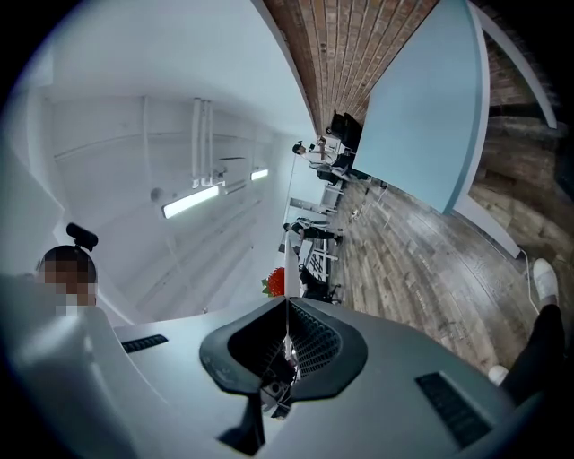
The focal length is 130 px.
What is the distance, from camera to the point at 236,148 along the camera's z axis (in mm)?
2803

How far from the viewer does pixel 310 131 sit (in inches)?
114.21

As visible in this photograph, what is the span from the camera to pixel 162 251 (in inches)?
79.31

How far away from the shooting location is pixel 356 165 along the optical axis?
1045 mm

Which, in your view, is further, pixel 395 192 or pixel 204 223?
pixel 204 223

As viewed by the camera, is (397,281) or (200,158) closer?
(397,281)

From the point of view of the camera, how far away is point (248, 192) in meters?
4.542

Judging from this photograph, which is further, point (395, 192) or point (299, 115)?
point (299, 115)

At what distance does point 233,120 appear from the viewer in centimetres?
226.1

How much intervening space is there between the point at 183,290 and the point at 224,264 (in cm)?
174.7

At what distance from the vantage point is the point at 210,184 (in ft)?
6.567

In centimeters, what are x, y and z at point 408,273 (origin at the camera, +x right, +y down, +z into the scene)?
(109.4, 38.9, 95.5)

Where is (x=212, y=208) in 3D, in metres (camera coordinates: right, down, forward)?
(-1.853, -0.552, 3.094)

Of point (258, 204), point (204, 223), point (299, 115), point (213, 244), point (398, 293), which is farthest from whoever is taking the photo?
point (258, 204)

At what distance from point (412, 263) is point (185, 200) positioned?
285.7cm

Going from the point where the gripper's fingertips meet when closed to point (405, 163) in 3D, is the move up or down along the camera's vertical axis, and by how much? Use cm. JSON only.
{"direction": "up", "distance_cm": 29.2}

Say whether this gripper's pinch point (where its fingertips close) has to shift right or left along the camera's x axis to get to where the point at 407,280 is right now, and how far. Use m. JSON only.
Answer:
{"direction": "right", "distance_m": 1.086}

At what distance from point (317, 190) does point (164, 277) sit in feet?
16.374

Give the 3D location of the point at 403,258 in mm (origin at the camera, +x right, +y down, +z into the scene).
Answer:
(1145, 276, 1091)

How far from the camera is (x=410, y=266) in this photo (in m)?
0.961

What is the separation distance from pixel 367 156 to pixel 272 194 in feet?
15.108

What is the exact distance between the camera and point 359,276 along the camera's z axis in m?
1.913

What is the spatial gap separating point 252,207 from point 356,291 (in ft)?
14.591

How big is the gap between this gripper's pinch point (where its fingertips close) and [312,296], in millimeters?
2472

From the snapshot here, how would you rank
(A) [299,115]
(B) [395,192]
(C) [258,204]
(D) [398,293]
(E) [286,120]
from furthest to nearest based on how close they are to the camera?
(C) [258,204] → (E) [286,120] → (A) [299,115] → (B) [395,192] → (D) [398,293]

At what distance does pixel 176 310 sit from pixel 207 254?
1.664 metres

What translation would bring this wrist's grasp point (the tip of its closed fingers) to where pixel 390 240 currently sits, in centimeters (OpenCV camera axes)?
(123.4, 6.5, 128.0)
